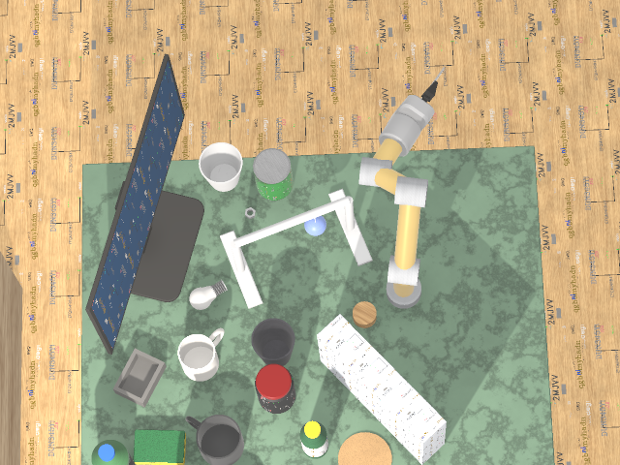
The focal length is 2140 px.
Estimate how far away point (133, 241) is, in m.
4.051
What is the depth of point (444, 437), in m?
4.045
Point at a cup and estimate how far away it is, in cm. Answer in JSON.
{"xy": [221, 166], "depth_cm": 429.6}
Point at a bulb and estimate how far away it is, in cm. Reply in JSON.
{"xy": [206, 294], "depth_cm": 417.8}
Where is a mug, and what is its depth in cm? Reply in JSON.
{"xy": [218, 439], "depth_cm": 412.5}
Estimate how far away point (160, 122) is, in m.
4.033
